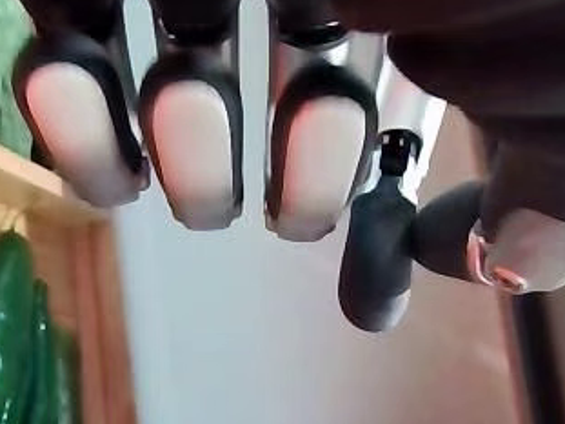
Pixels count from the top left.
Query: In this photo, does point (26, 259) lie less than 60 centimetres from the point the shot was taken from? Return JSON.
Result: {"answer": true}
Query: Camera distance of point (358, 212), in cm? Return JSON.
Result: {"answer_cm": 14.4}
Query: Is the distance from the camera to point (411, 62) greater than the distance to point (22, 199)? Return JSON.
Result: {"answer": false}
